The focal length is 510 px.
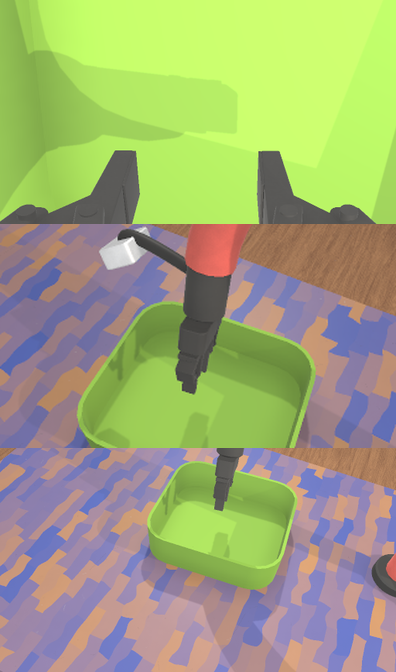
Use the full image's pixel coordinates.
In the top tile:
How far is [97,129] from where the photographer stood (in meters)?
0.263

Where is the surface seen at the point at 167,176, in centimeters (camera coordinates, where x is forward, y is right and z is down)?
(25.9, -1.5, 3.2)

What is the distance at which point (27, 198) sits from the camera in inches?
11.03

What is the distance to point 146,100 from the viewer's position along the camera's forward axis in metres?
0.243

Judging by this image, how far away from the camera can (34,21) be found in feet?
0.814

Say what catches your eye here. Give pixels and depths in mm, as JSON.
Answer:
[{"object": "bin", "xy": [247, 58], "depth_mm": 213}]

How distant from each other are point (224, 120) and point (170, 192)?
2.18 inches

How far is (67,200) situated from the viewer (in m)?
0.296

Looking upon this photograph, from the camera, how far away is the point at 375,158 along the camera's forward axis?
0.687 feet

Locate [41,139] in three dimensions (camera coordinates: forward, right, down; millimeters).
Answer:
(279, -81, 14)

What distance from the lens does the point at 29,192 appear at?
0.281m

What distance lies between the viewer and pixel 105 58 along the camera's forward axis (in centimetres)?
24.1
